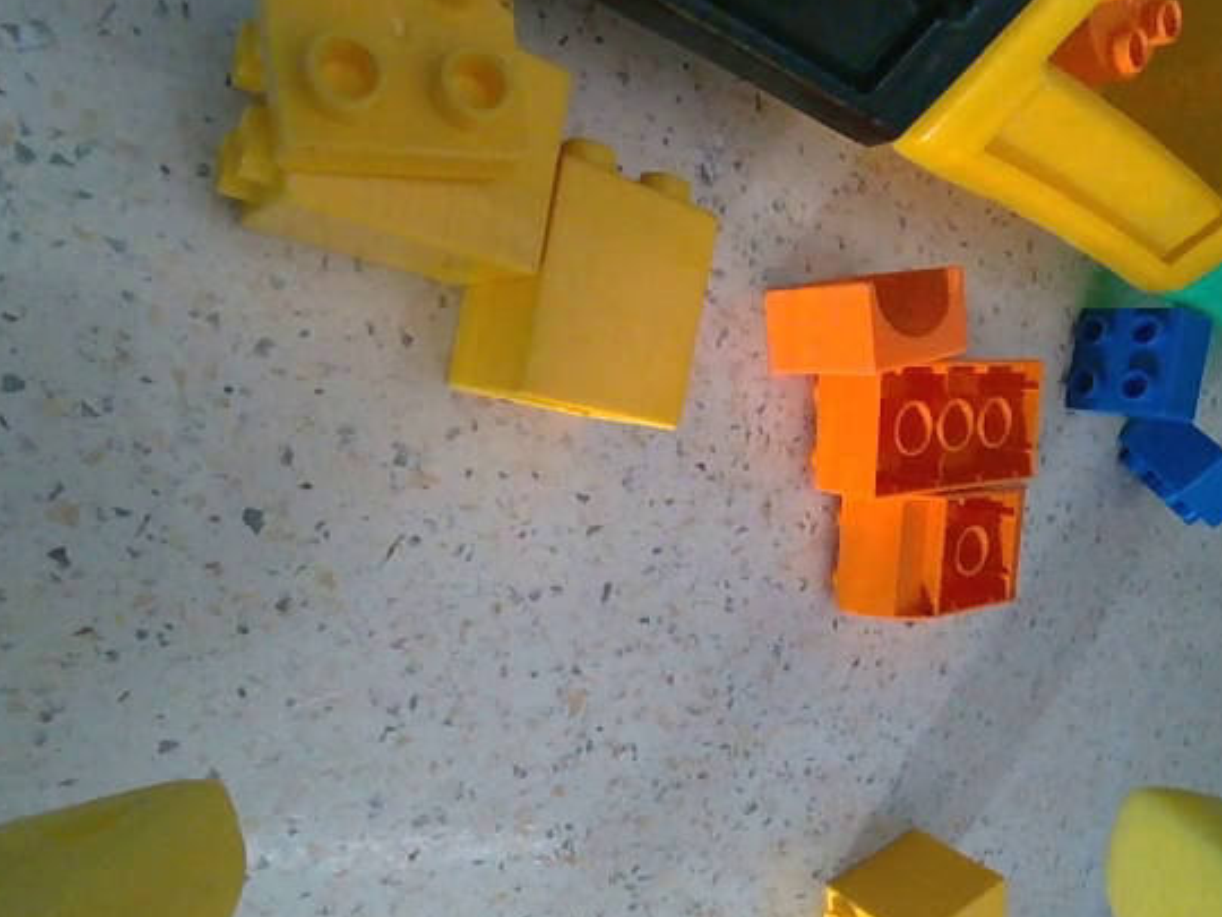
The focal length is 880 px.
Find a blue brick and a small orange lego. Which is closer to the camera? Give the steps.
Blue brick: pixel (1139, 361), depth ≈ 25.9 cm
Small orange lego: pixel (872, 324), depth ≈ 17.9 cm
Depths: 17.9 < 25.9
Closer to the camera: small orange lego
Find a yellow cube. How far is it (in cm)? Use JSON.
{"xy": [917, 913], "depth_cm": 23.4}
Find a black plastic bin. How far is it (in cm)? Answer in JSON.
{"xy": [856, 44], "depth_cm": 15.8}
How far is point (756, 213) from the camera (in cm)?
19.8
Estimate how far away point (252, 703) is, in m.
0.15
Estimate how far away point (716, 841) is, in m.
0.22
